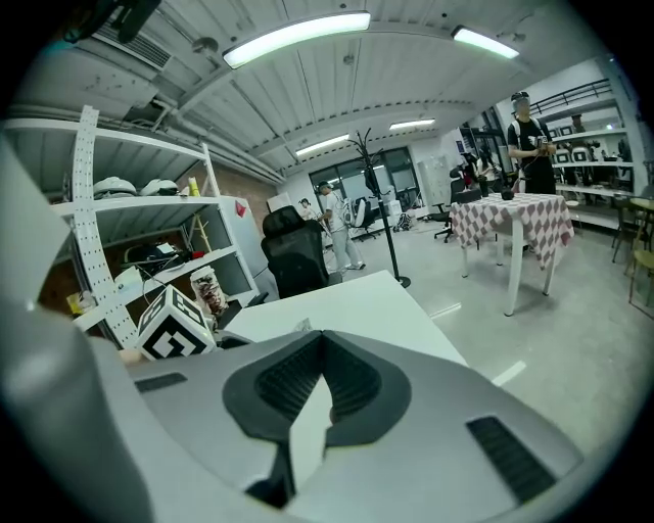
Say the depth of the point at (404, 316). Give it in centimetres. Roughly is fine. That's 28 cm.
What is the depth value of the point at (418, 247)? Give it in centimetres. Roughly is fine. Close to 252 cm.
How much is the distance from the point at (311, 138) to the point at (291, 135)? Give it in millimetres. Around 634 mm.
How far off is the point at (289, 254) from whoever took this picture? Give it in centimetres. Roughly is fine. Approximately 119 cm.
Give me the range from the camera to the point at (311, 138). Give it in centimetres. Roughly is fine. It's about 304 cm away.
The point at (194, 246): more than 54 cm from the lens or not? yes
